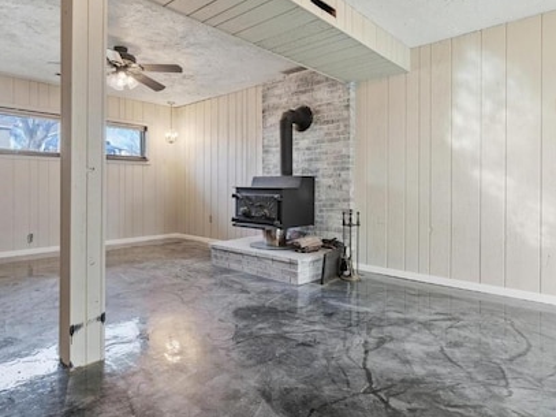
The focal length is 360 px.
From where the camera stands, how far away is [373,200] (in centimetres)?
454

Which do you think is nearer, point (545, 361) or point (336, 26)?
point (545, 361)

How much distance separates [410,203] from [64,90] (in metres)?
3.64

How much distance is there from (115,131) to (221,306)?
4482 millimetres

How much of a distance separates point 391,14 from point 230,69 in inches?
88.0

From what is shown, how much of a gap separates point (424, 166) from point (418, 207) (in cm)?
46

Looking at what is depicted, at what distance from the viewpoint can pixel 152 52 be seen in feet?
13.5

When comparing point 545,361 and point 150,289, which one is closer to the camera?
point 545,361

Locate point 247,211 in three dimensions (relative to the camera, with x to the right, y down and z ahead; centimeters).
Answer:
(-42, 3, 480)

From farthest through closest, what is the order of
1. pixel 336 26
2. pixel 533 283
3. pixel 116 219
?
pixel 116 219
pixel 533 283
pixel 336 26

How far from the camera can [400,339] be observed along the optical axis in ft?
8.70

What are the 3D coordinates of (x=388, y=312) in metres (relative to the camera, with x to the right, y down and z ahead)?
(0.92, 0.87, 3.21)

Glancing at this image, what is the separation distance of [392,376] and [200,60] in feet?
13.1

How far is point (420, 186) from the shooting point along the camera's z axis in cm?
422

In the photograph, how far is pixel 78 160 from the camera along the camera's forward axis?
1976 mm

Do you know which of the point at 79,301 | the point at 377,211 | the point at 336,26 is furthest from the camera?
the point at 377,211

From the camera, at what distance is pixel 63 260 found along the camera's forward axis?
2035mm

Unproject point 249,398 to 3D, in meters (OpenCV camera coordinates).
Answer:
(-0.15, 0.94, 1.87)

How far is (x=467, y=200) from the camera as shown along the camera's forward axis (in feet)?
12.9

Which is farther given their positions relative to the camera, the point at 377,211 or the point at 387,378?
the point at 377,211

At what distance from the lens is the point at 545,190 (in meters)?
3.55

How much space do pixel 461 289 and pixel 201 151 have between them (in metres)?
4.69

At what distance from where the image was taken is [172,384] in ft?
6.44
